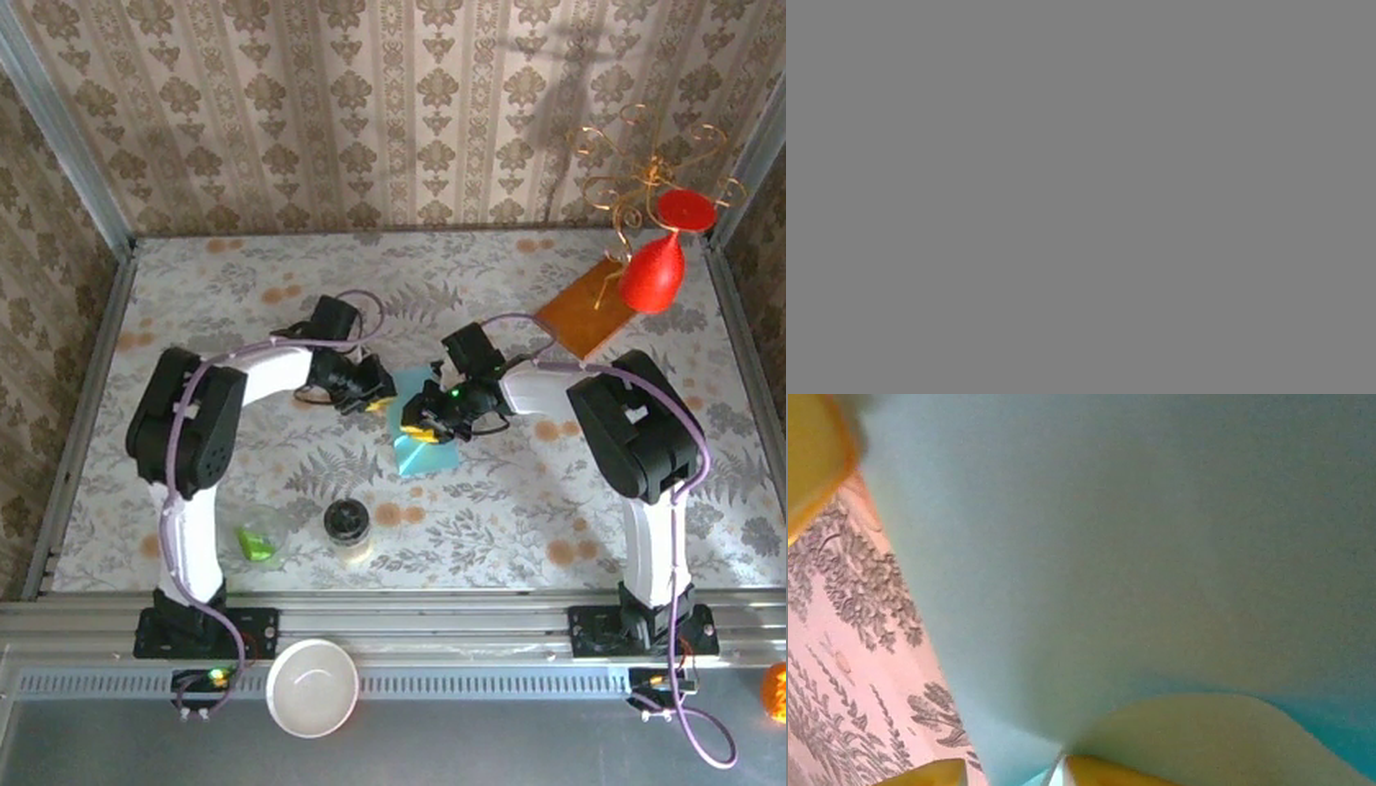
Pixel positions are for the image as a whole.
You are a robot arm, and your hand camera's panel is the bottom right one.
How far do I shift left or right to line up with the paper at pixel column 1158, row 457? It comes to 1.4 centimeters to the right.
